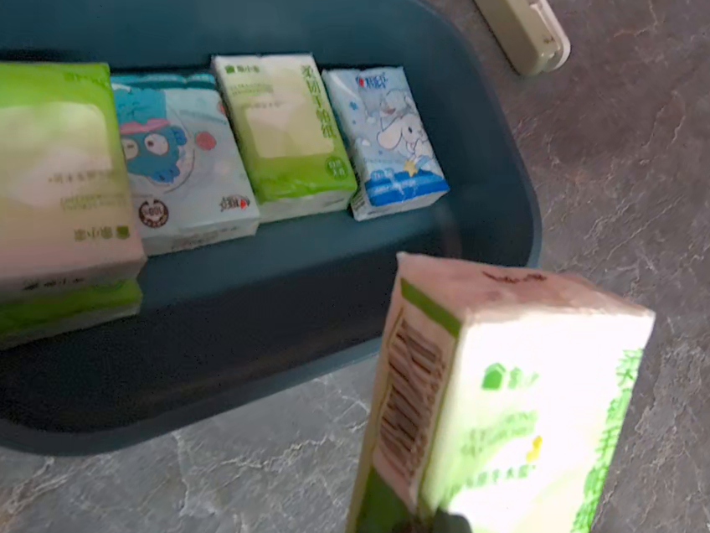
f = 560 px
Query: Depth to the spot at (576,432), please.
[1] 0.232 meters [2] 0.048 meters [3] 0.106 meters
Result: [3] 0.106 meters
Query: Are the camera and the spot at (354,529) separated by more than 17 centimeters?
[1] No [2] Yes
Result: [1] No
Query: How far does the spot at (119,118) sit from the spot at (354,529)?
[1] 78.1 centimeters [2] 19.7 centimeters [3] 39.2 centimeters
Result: [2] 19.7 centimeters
